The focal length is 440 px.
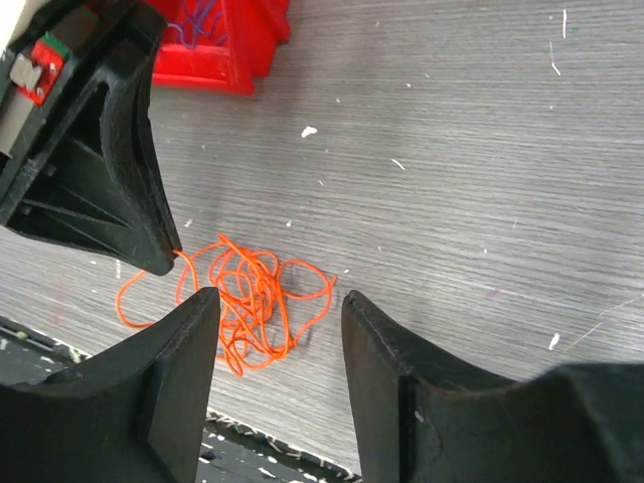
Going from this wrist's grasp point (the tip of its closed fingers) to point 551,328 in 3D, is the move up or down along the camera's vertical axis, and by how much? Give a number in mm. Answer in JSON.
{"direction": "down", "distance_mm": 23}

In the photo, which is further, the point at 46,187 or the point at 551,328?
the point at 551,328

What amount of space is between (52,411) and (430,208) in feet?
0.754

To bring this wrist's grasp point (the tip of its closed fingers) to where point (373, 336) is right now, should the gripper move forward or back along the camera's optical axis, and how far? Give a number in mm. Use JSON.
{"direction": "back", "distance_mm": 49}

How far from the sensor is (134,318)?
30.7cm

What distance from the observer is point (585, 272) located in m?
0.221

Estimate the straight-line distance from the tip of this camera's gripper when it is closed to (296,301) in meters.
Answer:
0.120

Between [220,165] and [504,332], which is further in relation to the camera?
[220,165]

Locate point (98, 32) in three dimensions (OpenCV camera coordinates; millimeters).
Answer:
(-69, -65, 129)

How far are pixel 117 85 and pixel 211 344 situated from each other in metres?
0.086

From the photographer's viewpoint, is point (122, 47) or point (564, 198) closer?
point (122, 47)

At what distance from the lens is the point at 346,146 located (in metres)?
0.277

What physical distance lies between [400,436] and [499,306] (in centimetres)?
17.3

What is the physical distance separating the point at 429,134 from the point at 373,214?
5.7 centimetres

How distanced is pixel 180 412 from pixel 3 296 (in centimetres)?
36.5

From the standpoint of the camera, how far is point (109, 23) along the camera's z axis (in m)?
0.134

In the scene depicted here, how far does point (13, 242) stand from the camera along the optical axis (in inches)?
14.50

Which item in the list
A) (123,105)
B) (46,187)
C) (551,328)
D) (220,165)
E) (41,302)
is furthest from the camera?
(41,302)

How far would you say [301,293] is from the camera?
268mm

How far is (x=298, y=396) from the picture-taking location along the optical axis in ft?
0.839

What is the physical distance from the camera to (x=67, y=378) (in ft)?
0.226

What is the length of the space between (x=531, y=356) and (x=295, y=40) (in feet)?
0.812

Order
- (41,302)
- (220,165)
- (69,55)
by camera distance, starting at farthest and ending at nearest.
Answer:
(41,302) > (220,165) > (69,55)

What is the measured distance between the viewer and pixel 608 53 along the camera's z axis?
237mm

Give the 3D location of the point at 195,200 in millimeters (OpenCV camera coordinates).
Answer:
(-91, -29, 308)

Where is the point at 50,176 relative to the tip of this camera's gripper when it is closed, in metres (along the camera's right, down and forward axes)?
(-0.095, -0.047, 0.020)

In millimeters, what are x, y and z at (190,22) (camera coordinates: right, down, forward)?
(-103, -171, 333)
